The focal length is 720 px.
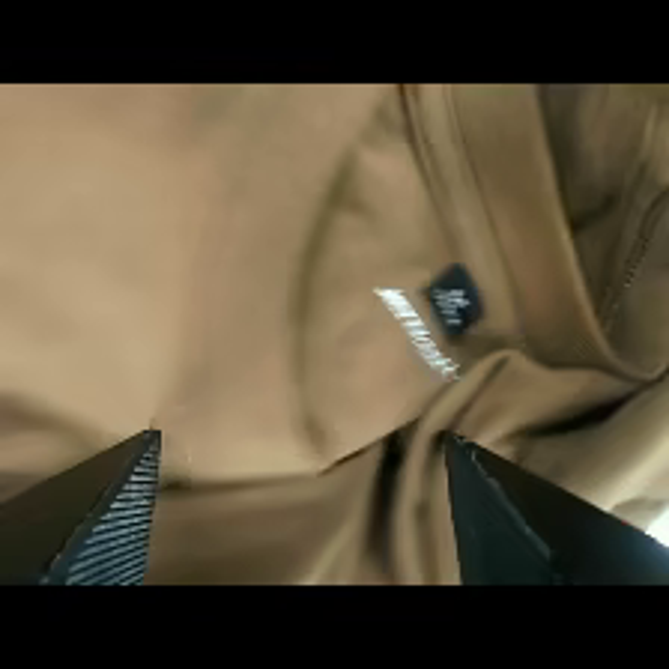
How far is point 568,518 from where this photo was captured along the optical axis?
8.3cm

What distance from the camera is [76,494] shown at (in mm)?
87

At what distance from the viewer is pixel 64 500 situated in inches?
3.34
